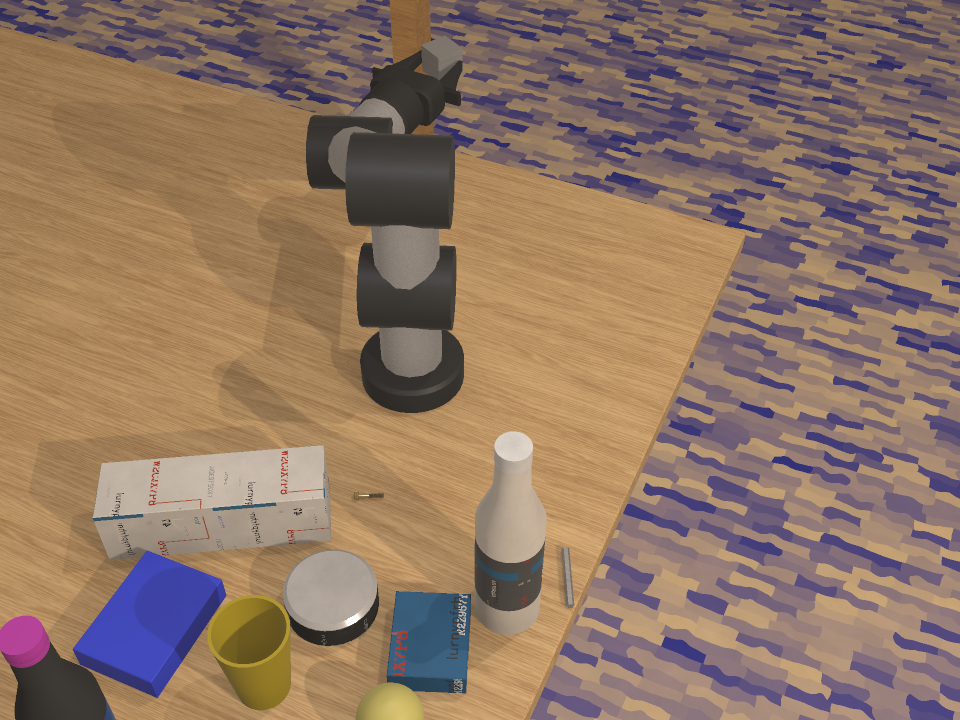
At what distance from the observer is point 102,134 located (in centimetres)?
155.2

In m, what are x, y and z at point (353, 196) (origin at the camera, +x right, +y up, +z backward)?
(-0.114, 0.147, -1.007)

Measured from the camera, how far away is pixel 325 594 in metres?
1.002

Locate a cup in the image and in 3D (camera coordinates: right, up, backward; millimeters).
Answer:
(253, 641), at (-196, -244, -969)

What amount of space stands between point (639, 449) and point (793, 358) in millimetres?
1241

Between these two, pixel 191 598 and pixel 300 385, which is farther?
pixel 300 385

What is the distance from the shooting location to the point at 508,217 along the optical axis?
1430mm

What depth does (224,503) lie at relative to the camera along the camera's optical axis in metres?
1.029

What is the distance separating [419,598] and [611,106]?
2.164 metres

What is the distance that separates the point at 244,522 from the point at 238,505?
1.05 inches

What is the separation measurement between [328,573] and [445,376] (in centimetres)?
26.6

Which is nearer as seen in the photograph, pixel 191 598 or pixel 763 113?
pixel 191 598

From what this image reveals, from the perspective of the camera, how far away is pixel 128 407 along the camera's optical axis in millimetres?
1202

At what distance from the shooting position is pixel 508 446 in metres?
0.868

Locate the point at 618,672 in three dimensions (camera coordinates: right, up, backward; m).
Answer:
(0.224, -0.506, -1.812)

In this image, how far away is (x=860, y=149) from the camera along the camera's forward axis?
9.240 feet

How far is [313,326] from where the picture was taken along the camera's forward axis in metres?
1.290

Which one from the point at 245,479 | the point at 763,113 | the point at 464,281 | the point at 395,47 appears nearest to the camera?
the point at 245,479
